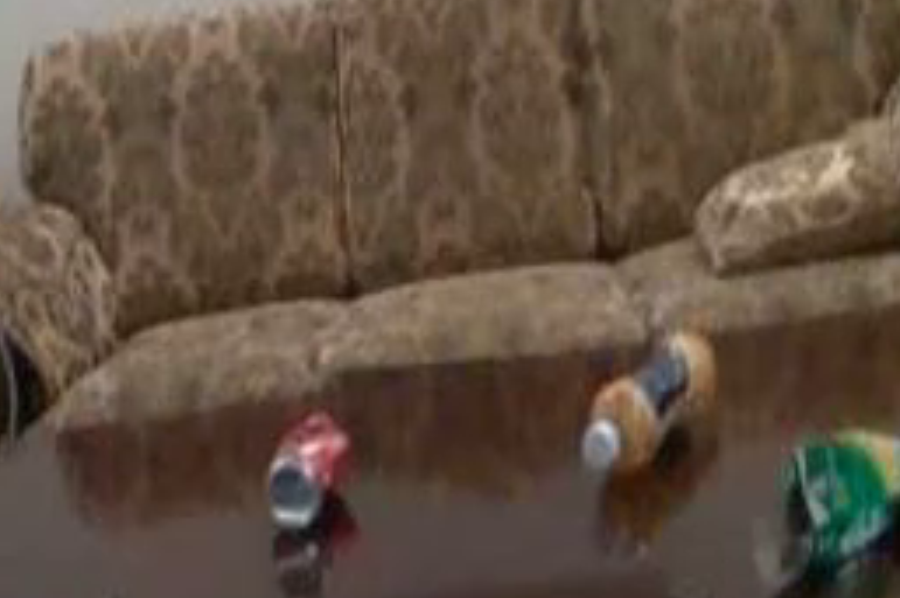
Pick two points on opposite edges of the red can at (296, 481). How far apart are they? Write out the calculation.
Actual span: about 10.5 cm
Edge pixels: (274, 516), (336, 423)
Span in pixels = sqrt((336 - 274)^2 + (516 - 423)^2) = 112 px
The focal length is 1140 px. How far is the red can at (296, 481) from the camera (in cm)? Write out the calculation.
Depth = focal length * actual span / span in pixels = 1140 * 10.5 / 112 = 106.9 cm
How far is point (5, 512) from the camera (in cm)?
129.5
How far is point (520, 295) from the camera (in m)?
2.070
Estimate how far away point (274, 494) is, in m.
1.074
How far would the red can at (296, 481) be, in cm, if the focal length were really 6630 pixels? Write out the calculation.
Depth = focal length * actual span / span in pixels = 6630 * 10.5 / 112 = 621.6 cm
